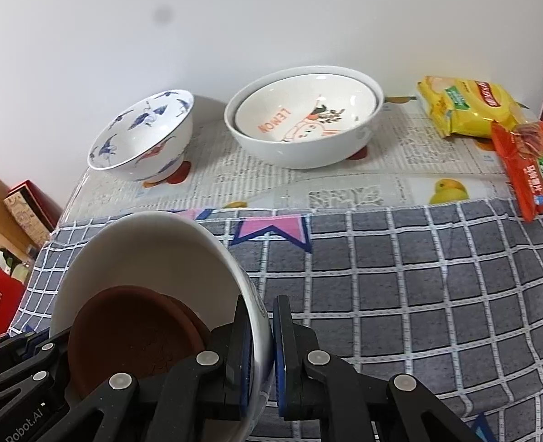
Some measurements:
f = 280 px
Does the spot at pixel x=132, y=278 appear closer to the camera than the spot at pixel x=354, y=49 in this picture? Reply YES or NO. YES
How much more distant from the viewpoint is the spot at pixel x=111, y=336 than the spot at pixel x=205, y=393? 0.042 m
Can you measure the spot at pixel x=205, y=393 to the spot at pixel x=235, y=113? 0.341 m
The spot at pixel x=235, y=113 or the spot at pixel x=119, y=191, which one's closer? the spot at pixel x=235, y=113
Straight-line distance, the spot at pixel x=418, y=309 to the spot at pixel x=132, y=278? 0.215 m
Checking: how far is the spot at pixel x=418, y=309 from my camera right now? 0.205 m
How far is the spot at pixel x=111, y=336 located from the spot at pixel x=354, y=49? 0.444 m
